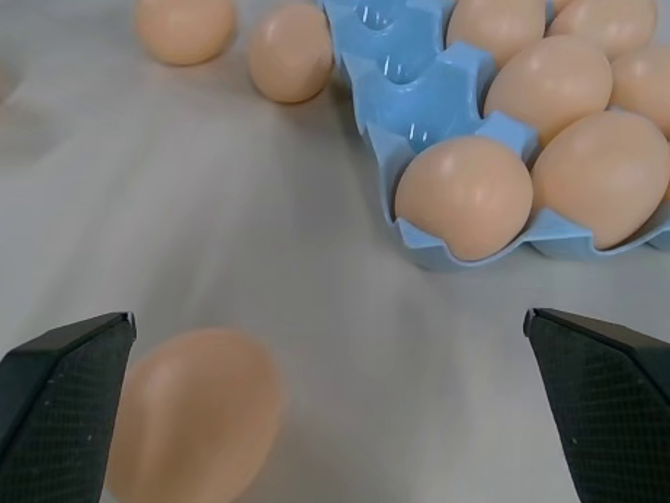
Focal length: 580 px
1. What's nearer the camera in this picture, the spot at pixel (90, 433) or the spot at pixel (35, 138)?
spot at pixel (90, 433)
2. What's nearer the camera in this picture, the spot at pixel (358, 12) or the spot at pixel (648, 179)?
spot at pixel (648, 179)
3. Taking depth into account, what's the distance between the spot at pixel (2, 128) and the spot at pixel (625, 42) (m)? Digits only.
0.278
4. What distance separates the spot at pixel (257, 185) from the camera (m)? Digits only.
0.237
5. How far does the spot at pixel (2, 128) lie from the point of view of this shot (m)? Digits only.
0.248
6. what is distance between the spot at pixel (35, 138) and the spot at pixel (648, 179)
Answer in m. Digits only.
0.241
